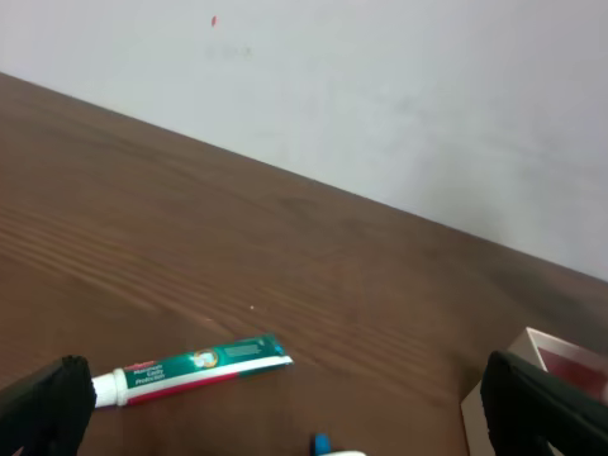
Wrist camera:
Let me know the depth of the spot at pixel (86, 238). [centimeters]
36

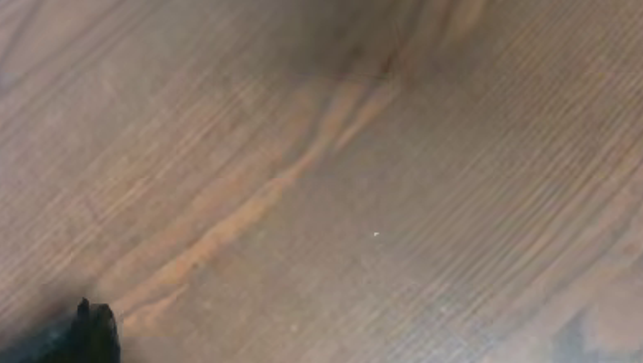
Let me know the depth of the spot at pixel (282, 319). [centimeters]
37

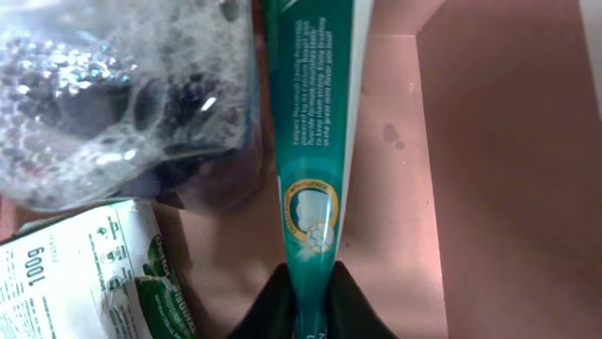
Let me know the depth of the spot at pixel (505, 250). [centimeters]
10

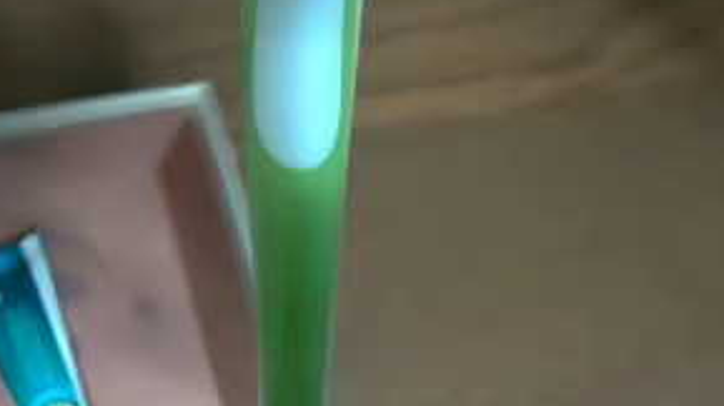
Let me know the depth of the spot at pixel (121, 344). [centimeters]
29

